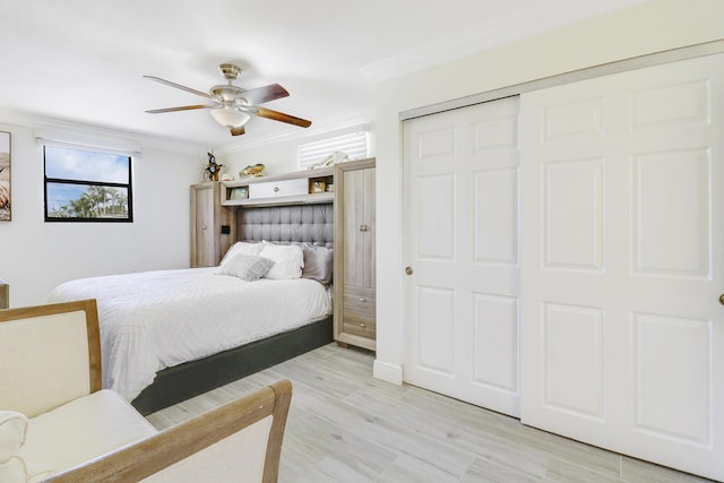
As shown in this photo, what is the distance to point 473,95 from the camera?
91.2 inches

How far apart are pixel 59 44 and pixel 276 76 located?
1.45 m

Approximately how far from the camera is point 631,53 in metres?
1.81

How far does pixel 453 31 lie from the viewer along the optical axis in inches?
88.4

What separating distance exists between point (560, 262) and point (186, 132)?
455 centimetres

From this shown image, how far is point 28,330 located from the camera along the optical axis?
56.5 inches

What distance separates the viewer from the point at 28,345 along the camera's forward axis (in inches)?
56.1

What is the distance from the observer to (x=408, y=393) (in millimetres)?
2570

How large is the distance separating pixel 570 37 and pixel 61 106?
14.9ft

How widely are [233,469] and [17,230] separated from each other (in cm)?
482

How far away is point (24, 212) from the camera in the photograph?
388 centimetres

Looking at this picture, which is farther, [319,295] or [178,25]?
[319,295]

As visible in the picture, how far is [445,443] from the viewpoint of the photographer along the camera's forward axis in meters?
1.96

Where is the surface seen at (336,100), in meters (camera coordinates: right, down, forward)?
(-0.26, -1.42, 3.47)

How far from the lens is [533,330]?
2.12 metres

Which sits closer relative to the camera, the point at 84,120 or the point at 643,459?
the point at 643,459

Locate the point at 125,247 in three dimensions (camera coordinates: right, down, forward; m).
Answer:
(-3.17, 0.08, 4.62)

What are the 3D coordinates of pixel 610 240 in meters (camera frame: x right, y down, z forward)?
(1.36, -0.01, 1.89)

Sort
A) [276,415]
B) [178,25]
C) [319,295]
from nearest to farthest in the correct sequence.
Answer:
[276,415]
[178,25]
[319,295]

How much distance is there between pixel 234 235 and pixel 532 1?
178 inches

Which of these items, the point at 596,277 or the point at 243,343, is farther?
the point at 243,343

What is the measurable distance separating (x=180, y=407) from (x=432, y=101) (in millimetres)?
2785

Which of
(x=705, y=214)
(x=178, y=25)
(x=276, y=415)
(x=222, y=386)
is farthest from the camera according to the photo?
(x=222, y=386)
